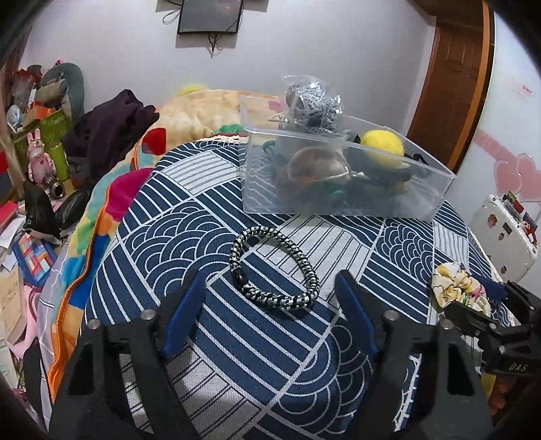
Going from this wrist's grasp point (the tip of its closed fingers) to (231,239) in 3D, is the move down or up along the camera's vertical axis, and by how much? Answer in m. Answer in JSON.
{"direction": "up", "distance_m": 0.020}

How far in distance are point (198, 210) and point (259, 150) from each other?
71 mm

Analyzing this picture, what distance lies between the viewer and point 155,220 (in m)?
0.14

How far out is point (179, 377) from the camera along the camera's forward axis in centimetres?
7.2

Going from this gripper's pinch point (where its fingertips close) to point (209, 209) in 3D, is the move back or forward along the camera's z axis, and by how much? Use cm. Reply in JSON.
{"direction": "forward", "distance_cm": 3.4}

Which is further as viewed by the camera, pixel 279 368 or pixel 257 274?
pixel 257 274

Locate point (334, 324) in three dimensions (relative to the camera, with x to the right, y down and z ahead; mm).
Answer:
(38, 64, 110)

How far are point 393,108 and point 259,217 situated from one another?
2.24 m

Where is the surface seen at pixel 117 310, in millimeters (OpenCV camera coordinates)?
(-89, 53, 88)

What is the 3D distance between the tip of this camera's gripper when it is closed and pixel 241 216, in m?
0.06

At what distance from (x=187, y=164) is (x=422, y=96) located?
7.936 feet

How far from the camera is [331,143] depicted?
0.13 metres

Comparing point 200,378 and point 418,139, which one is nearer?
point 200,378

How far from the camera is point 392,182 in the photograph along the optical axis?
0.554 ft

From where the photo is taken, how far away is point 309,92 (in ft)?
0.44

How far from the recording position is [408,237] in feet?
0.62

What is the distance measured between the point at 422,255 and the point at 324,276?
0.12 m

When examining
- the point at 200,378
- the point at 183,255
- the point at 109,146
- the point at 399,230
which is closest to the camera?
the point at 200,378

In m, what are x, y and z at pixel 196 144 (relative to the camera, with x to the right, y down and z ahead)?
(-0.107, -0.107, 0.273)

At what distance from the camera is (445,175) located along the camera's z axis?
6.71 inches

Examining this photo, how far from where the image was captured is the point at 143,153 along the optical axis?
47.0 centimetres

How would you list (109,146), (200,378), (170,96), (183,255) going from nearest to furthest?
(200,378) → (183,255) → (109,146) → (170,96)

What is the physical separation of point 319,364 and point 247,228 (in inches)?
4.23

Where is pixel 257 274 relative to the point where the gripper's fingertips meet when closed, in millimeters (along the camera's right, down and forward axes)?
(-9, 1, 0)

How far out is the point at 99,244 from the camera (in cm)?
26.0

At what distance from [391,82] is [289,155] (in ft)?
7.01

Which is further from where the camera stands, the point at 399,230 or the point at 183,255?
the point at 399,230
